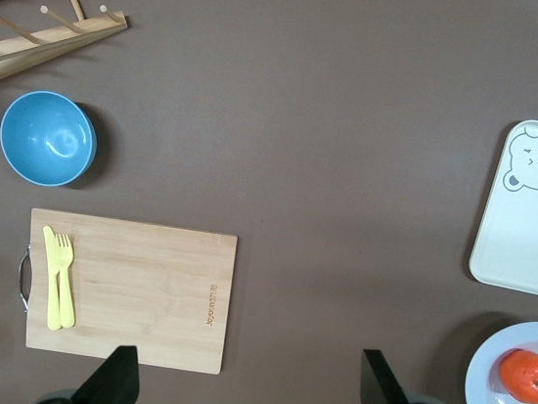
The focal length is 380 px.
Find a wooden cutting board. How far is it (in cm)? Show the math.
Position in the image: (152, 284)
Edges: (32, 278), (228, 305)
Size in pixels = √((228 - 32)² + (305 - 278)²) = 198 px
Physical size ≈ 32.2 cm
Distance = focal length · physical size / size in pixels = 380 · 32.2 / 198 = 61.8 cm
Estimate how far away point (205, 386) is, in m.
0.651
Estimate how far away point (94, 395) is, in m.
0.115
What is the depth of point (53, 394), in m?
0.653
